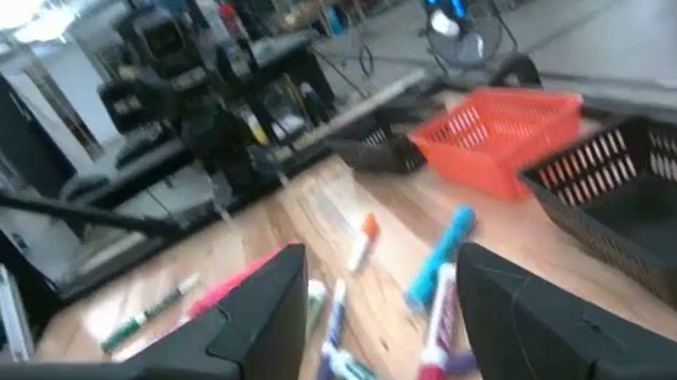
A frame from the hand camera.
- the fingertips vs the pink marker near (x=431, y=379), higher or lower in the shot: higher
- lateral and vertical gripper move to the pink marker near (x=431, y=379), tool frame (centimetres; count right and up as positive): 4.7, -16.6
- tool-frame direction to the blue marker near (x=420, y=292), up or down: down
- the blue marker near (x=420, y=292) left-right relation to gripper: right
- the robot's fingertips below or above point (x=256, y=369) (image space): above
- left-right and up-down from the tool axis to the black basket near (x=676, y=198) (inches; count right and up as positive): 9.4, -3.2
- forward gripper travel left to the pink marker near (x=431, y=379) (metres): 0.135
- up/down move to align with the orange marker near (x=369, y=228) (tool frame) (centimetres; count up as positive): -17.3
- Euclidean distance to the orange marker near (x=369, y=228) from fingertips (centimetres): 39.7
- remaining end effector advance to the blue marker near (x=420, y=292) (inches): 8.8
